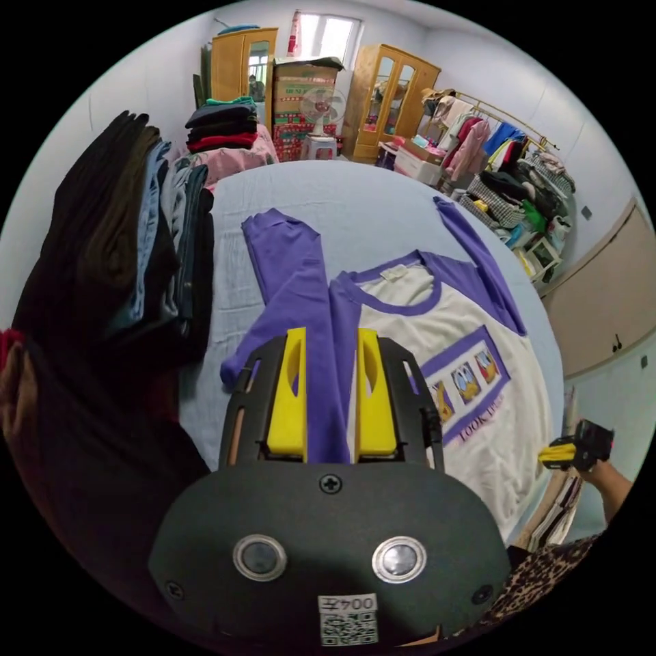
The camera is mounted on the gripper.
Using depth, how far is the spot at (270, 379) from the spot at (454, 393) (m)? Around 0.298 m.
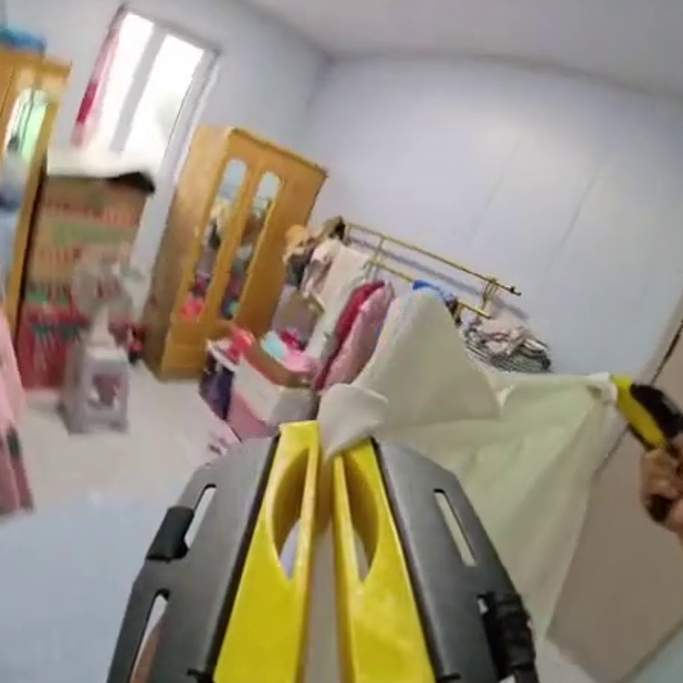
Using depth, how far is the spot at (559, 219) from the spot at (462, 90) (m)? Around 1.229 m.
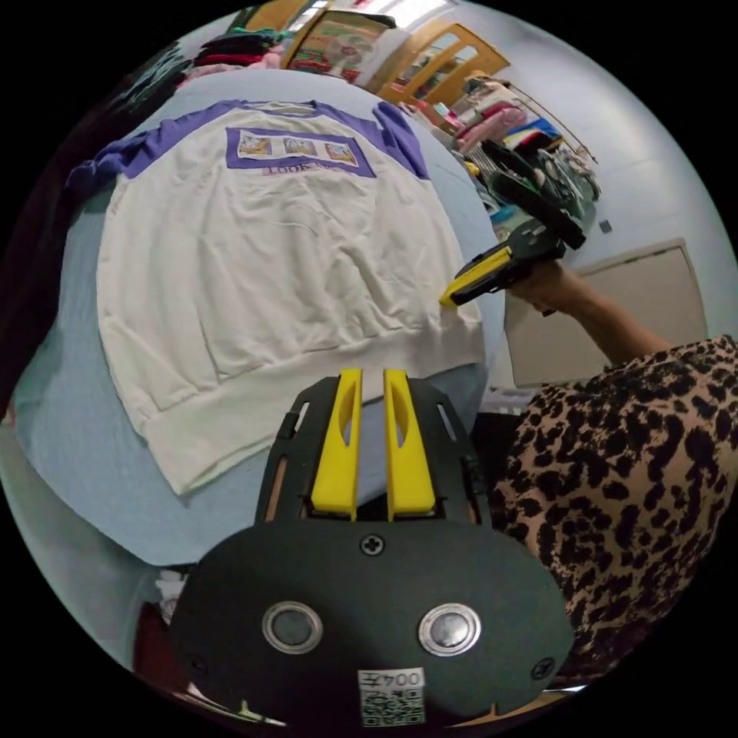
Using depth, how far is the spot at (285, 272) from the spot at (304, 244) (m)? Around 0.043 m.
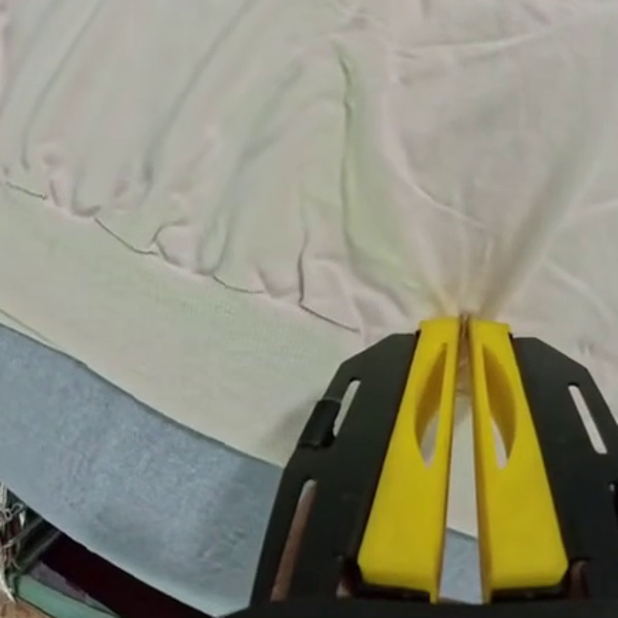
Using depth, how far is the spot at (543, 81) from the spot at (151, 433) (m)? Around 0.250 m.
